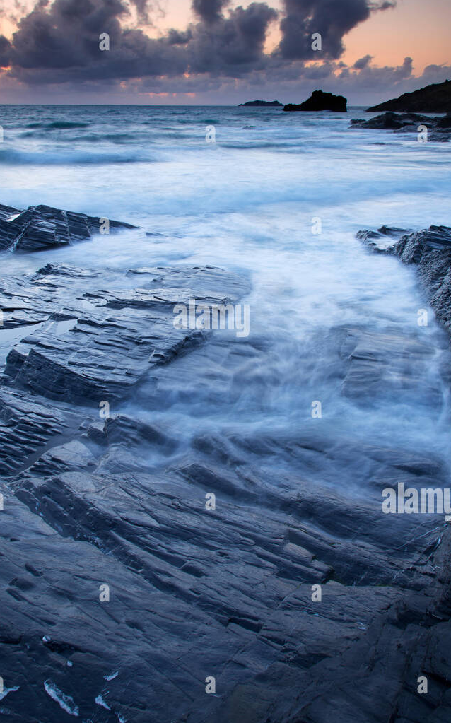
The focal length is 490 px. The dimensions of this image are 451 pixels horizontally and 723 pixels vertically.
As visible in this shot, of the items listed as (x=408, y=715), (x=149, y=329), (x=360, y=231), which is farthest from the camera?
(x=360, y=231)

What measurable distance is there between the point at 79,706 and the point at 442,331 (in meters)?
5.95

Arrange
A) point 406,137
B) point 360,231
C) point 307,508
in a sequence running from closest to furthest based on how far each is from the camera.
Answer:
1. point 307,508
2. point 360,231
3. point 406,137

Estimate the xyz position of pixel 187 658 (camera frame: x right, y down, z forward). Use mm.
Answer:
(-196, 1519, 2566)

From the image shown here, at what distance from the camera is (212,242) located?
12.0 meters

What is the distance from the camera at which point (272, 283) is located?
9.06 m

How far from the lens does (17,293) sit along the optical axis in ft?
26.4

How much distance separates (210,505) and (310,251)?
8627 millimetres

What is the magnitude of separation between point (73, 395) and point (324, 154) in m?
31.0

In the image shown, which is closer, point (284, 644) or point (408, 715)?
point (408, 715)

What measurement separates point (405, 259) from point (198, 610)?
8484mm

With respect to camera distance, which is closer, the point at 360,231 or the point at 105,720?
the point at 105,720

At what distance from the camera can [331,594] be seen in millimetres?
3020

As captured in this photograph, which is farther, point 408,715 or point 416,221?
point 416,221

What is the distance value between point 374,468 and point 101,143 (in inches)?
1345

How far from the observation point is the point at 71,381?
5.31m

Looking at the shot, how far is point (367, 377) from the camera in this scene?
567cm

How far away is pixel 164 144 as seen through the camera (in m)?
34.3

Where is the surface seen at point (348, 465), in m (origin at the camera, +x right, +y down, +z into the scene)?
(1.08, 0.91, 4.42)

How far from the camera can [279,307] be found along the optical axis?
7933mm

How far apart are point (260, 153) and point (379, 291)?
2720cm

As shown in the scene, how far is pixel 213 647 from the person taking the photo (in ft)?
8.65

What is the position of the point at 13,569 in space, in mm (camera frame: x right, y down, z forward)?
(-1281, 1253, 2982)
